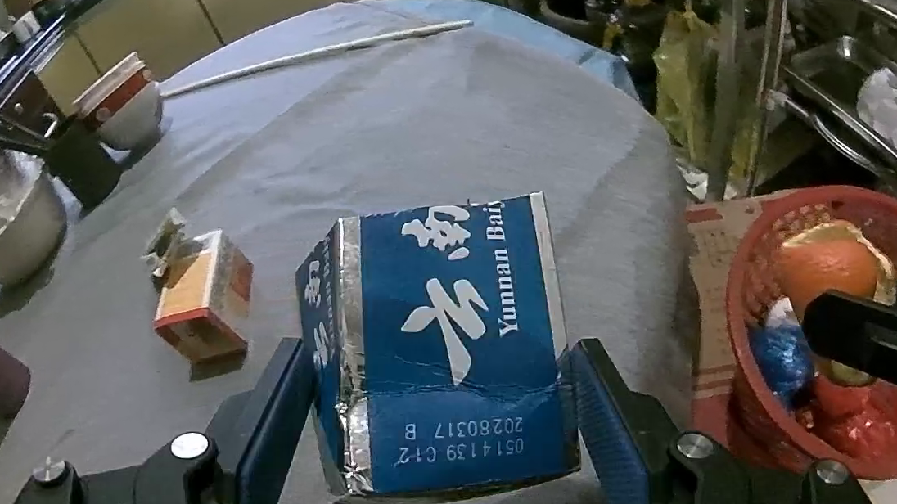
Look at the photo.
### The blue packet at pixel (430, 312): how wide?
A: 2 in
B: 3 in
A: 2 in

